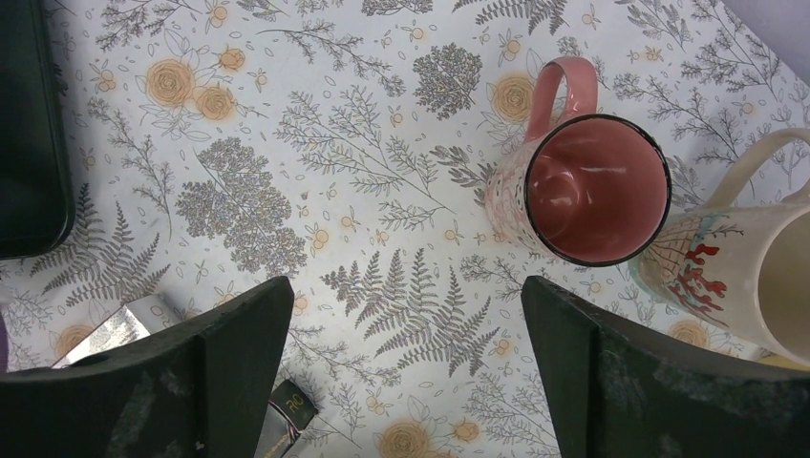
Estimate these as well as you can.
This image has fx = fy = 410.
The along-axis distance from the fingertips to the pink mug at pixel (597,186) works out to 0.147 m.
The along-axis distance from the fingertips to the cream mug at pixel (745,267) works out to 0.048 m.
The left-right offset of the pink mug at pixel (597,186) with respect to the end effector is 0.144 m right.
Centering the tool tip on the cream mug at pixel (745,267) calls for a sideways translation of 0.186 m right.
